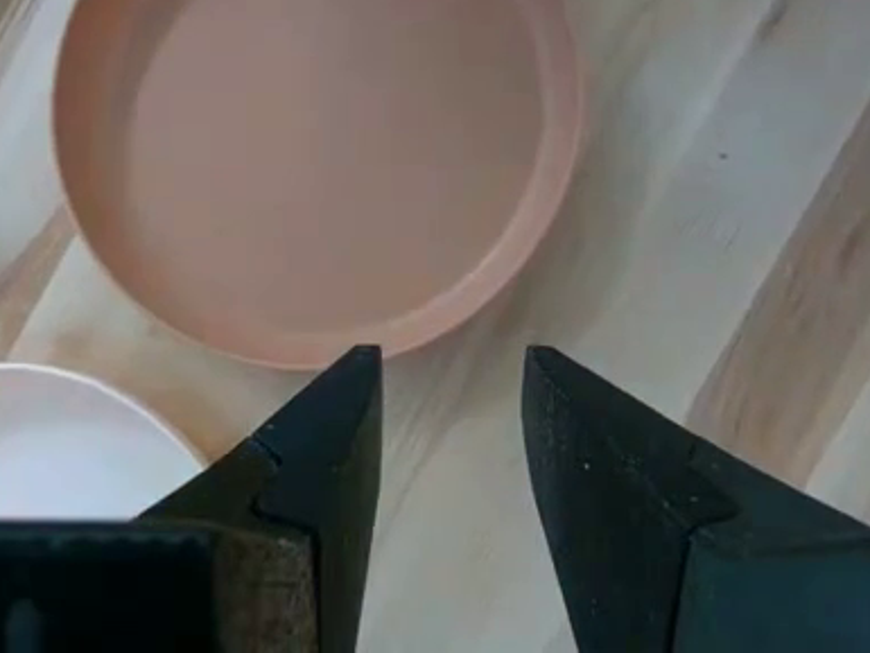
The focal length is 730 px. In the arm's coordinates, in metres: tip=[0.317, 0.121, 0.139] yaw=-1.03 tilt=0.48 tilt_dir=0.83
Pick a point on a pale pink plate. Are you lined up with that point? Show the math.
Pale pink plate: pixel (10, 437)
Going straight down, the gripper lands at: (489, 354)
Gap right in the image: about -0.181 m
Gap up in the image: about -0.031 m
Image right, in the arm's axes = (cos(yaw), sin(yaw)) = (cos(-1.03), sin(-1.03)) = (0.515, -0.857)
Image up, in the arm's axes = (-sin(yaw), cos(yaw)) = (0.857, 0.515)
Move = gap right * image right + gap up * image up = -0.181 * (0.515, -0.857) + (-0.031) * (0.857, 0.515) = (-0.120, 0.139) m
Target = tip + move = (0.317, 0.121) + (-0.120, 0.139) = (0.197, 0.260) m
Length of the move = sqrt((-0.120)^2 + 0.139^2) = 0.184 m
Lined up (within 0.02 m)? 0.184 >= 0.02, so no
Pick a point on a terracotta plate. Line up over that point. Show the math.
Terracotta plate: pixel (319, 100)
Going straight down, the gripper lands at: (489, 354)
Gap right in the image: about -0.061 m
Gap up in the image: about 0.093 m
Image right, in the arm's axes = (cos(yaw), sin(yaw)) = (cos(-1.03), sin(-1.03)) = (0.515, -0.857)
Image up, in the arm's axes = (-sin(yaw), cos(yaw)) = (0.857, 0.515)
Move = gap right * image right + gap up * image up = -0.061 * (0.515, -0.857) + 0.093 * (0.857, 0.515) = (0.048, 0.100) m
Target = tip + move = (0.317, 0.121) + (0.048, 0.100) = (0.365, 0.221) m
Length of the move = sqrt(0.048^2 + 0.100^2) = 0.111 m
Lined up to begin with (within 0.02 m)? 0.111 >= 0.02, so no
